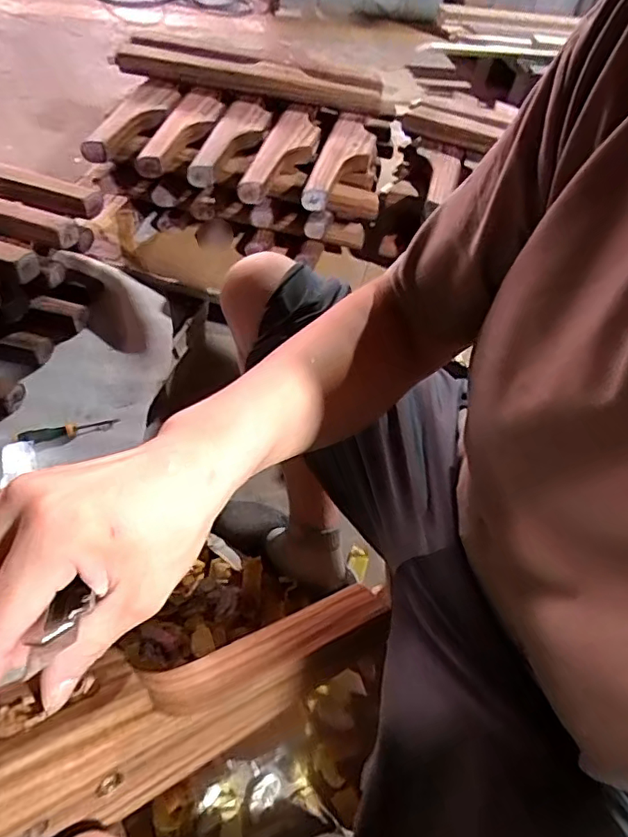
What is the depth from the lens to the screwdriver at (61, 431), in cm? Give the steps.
Opposite edges: (16, 437), (117, 423)
Actual size across the view ≈ 14.5 cm
Size in the image = √((117 - 16)² + (437 - 423)²) = 102 px
Focal length ≈ 550 px
Depth = focal length × actual size / size in the image = 550 × 14.5 / 102 = 78.2 cm
